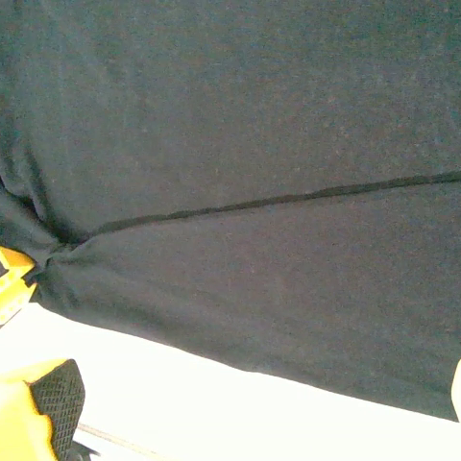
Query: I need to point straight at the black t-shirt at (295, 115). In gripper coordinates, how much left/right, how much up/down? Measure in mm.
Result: right by 17 mm / up by 40 mm
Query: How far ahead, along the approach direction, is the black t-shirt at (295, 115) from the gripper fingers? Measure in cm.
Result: 15.3 cm
